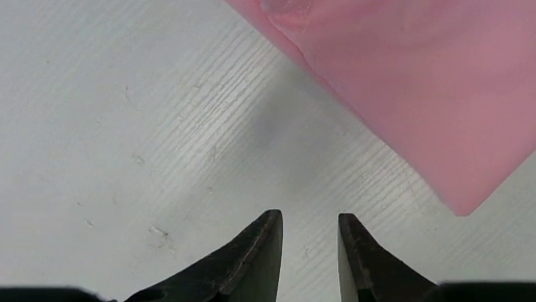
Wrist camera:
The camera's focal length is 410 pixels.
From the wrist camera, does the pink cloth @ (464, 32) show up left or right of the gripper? Right, as far as I can tell.
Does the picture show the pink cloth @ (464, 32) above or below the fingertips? The pink cloth @ (464, 32) appears above the fingertips in the picture.
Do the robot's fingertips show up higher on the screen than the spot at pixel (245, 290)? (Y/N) Y.
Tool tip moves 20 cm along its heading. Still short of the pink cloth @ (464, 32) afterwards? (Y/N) N
